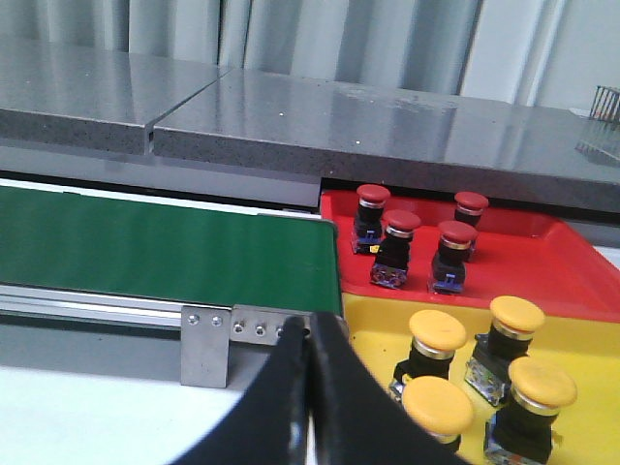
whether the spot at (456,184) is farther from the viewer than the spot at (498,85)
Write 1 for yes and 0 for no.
0
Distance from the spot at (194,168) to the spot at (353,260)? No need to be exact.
It's about 245 millimetres.
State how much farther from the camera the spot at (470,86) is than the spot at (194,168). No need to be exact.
Something like 564 millimetres.
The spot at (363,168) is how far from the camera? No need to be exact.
The spot at (363,168) sits about 613 millimetres away.
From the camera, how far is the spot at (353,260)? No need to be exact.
The camera is 540 millimetres from the spot at (353,260).
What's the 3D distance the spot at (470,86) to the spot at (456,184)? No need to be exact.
Best guess: 671 millimetres.
